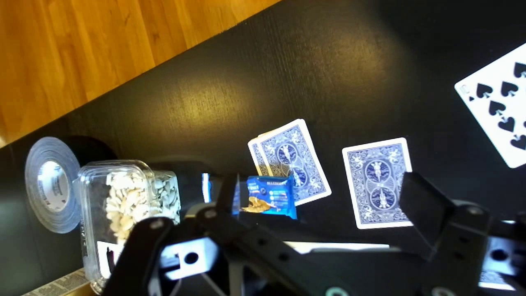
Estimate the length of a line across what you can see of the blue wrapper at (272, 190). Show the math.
Real size ≈ 4.7 cm
Edge pixels: (269, 213), (274, 176)
Size in the image = √((274 − 269)² + (213 − 176)²) = 37 px
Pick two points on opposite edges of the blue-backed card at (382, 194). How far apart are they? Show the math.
Real size ≈ 9.0 cm
Edge pixels: (373, 143), (389, 227)
Size in the image = √((389 − 373)² + (227 − 143)²) = 86 px
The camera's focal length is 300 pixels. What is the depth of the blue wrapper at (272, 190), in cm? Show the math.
Distance from the camera = focal length × real size ÷ size in the image = 300 × 4.7 ÷ 37 = 38.1 cm
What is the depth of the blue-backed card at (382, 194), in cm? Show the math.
Distance from the camera = focal length × real size ÷ size in the image = 300 × 9.0 ÷ 86 = 31.4 cm
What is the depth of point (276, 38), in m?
0.356
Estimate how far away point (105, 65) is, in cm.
160.9
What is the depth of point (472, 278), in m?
0.075
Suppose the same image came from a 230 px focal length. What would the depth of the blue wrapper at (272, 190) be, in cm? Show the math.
Distance from the camera = focal length × real size ÷ size in the image = 230 × 4.7 ÷ 37 = 29.2 cm
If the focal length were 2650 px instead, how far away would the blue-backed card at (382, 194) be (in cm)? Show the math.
Distance from the camera = focal length × real size ÷ size in the image = 2650 × 9.0 ÷ 86 = 277.3 cm
